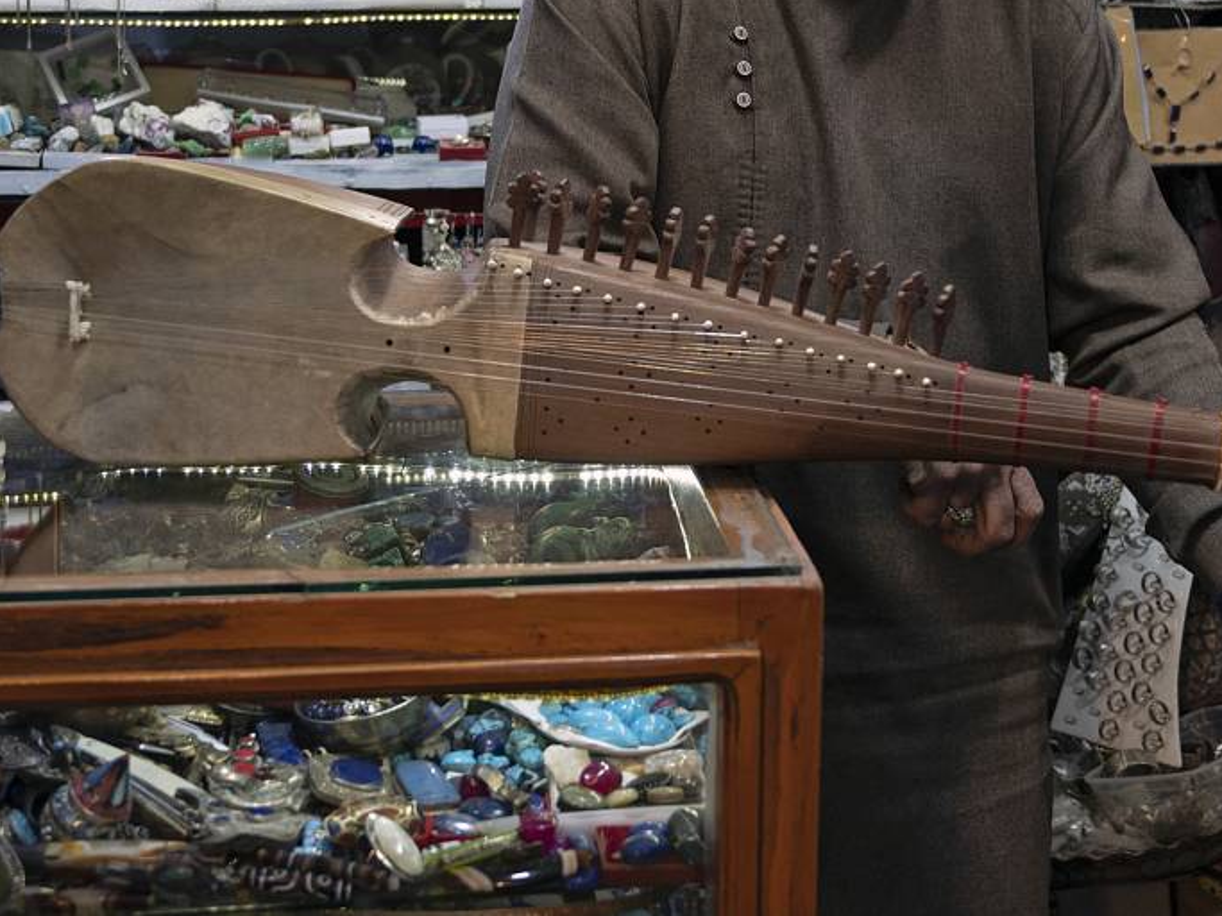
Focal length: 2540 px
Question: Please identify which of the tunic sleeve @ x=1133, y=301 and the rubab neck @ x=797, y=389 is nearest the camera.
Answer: rubab neck

